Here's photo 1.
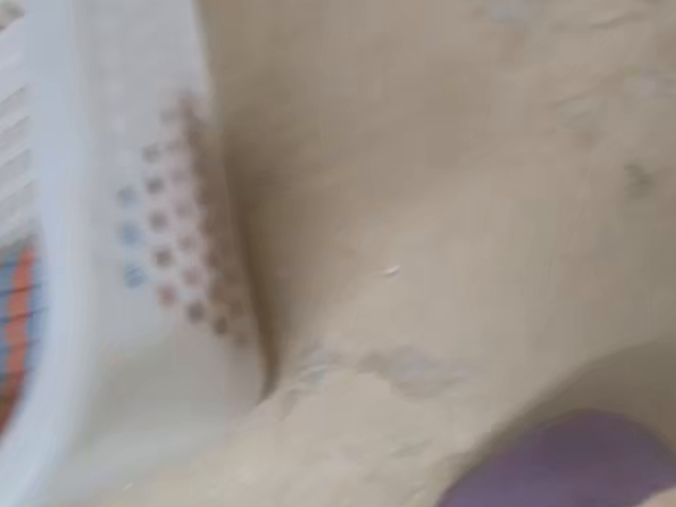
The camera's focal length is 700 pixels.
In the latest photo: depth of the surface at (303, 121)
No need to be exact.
Roughly 11 in.
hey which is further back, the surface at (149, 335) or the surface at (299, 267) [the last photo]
The surface at (299, 267).
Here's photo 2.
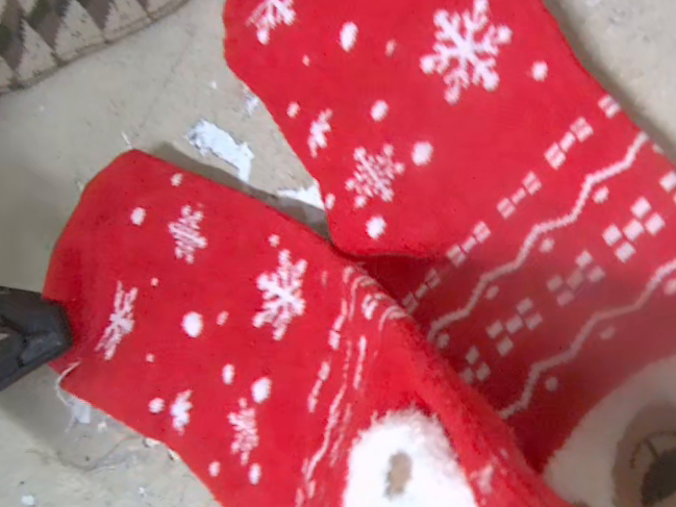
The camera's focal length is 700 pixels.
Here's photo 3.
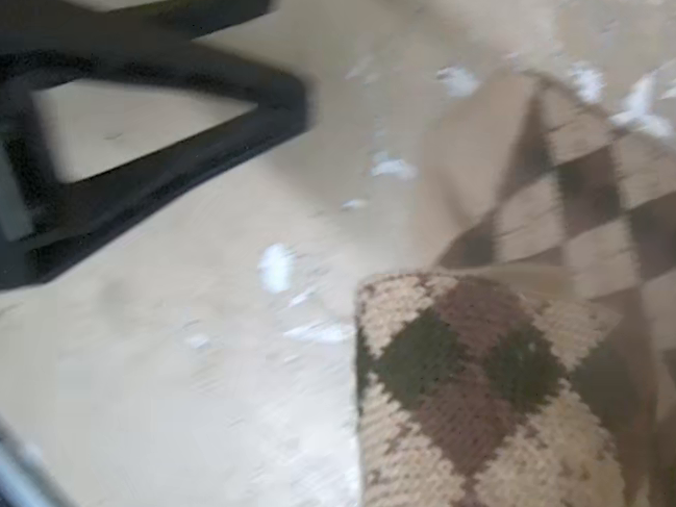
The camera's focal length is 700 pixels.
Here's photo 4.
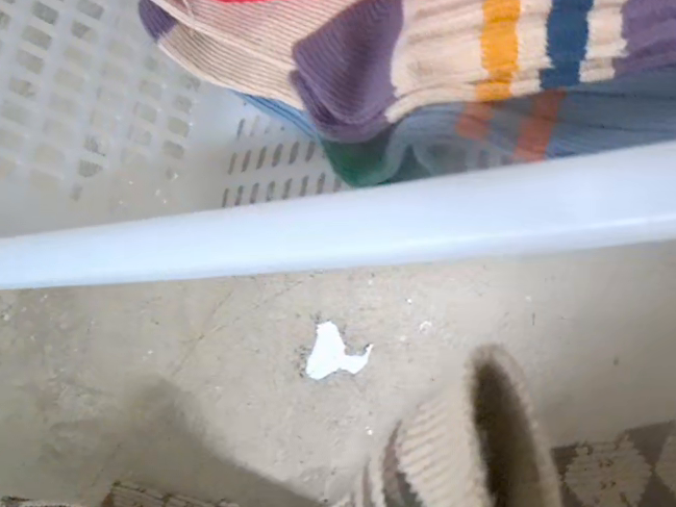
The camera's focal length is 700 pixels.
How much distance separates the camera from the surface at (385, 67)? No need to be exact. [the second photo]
Roughly 8 in.
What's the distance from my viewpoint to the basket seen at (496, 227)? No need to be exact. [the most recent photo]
Roughly 4 in.
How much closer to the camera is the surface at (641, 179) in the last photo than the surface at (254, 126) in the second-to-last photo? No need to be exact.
4 in.
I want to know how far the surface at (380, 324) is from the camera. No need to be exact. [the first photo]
Roughly 9 in.
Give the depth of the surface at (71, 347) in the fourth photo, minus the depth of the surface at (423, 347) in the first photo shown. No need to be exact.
6 in.
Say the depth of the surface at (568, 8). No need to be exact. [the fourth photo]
Roughly 8 in.
